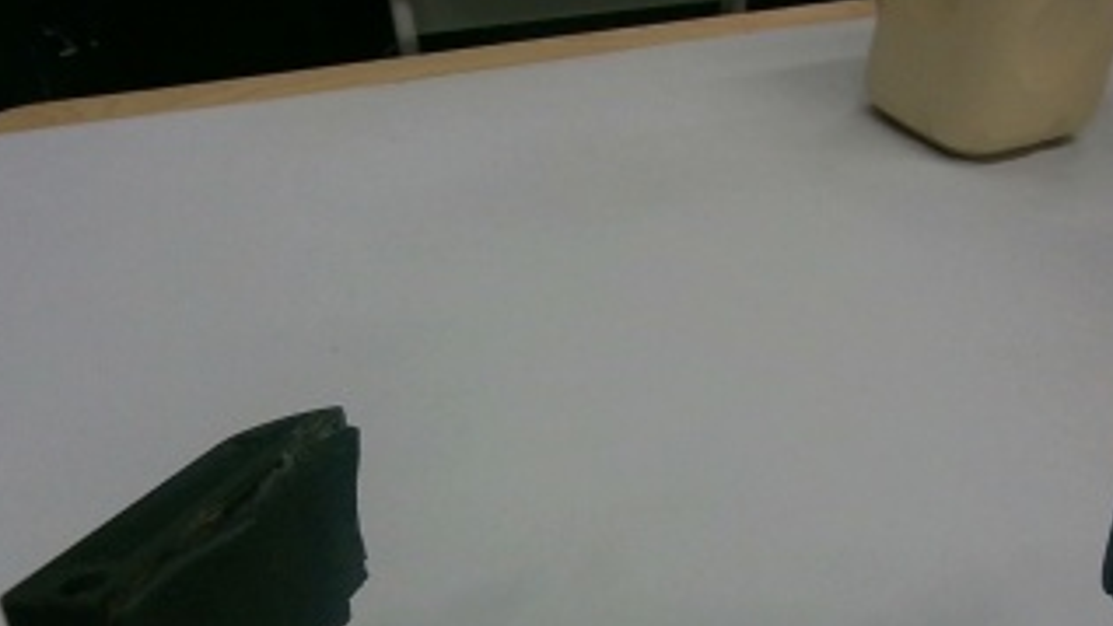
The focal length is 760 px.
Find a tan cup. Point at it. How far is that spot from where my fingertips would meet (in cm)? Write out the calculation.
Where the fingertips would meet: pixel (726, 463), depth ≈ 11.4 cm
Tan cup: pixel (988, 61), depth ≈ 29.2 cm
Ahead = object depth - fingertip depth = 29.2 - 11.4 = 17.8 cm
Right of the fingertips ≈ 11.7 cm
Down from the fingertips ≈ -14.4 cm
Distance = sqrt(ahead^2 + right^2 + down^2) = sqrt(17.8^2 + 11.7^2 + (-14.4)^2) = 25.7 cm
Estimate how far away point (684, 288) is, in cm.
25.0
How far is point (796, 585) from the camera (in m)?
0.168
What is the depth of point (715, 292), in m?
0.249
